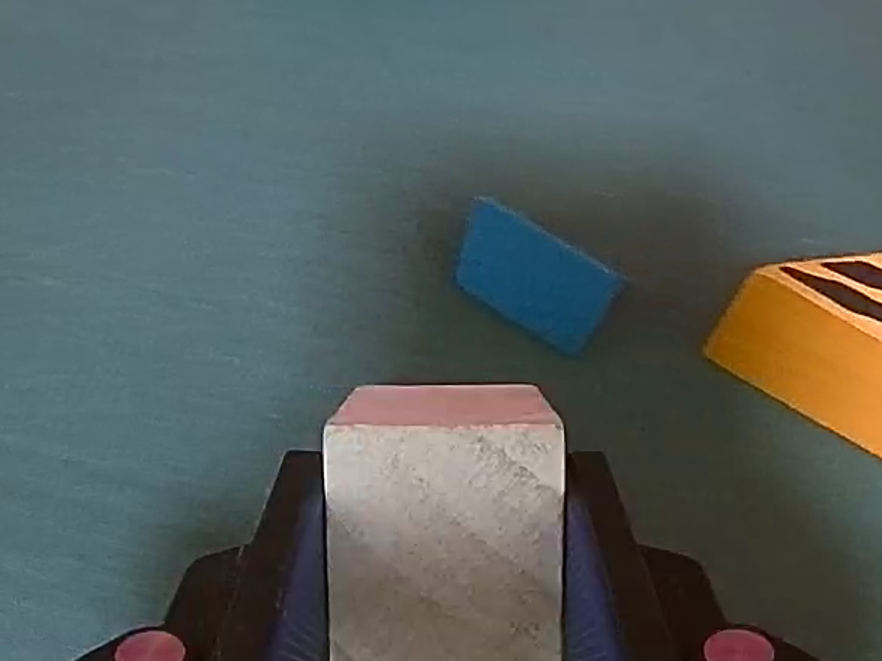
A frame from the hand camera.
- To get rid of the orange striped block at (851,343) with a single half-width crop, which side should I cut away, left or right?
- right
- If a person has spotted the orange striped block at (851,343), is looking rightward in the picture the right advice for finding the blue block at (518,269)?
- no
